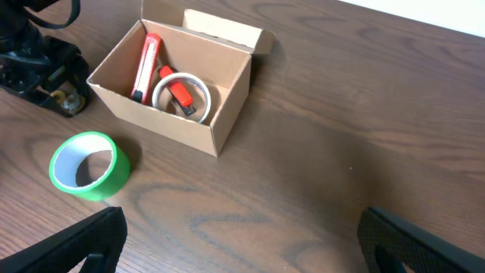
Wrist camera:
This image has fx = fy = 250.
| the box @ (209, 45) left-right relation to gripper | left |
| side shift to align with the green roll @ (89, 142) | left by 23 cm |
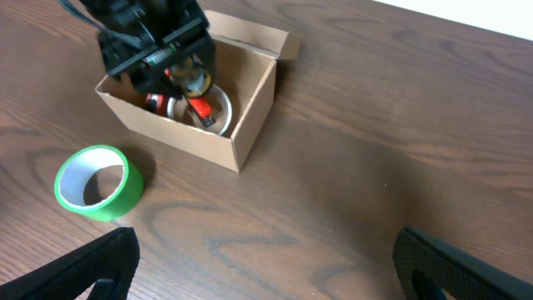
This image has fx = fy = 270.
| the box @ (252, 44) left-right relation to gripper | left |
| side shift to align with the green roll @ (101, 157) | left by 23 cm |
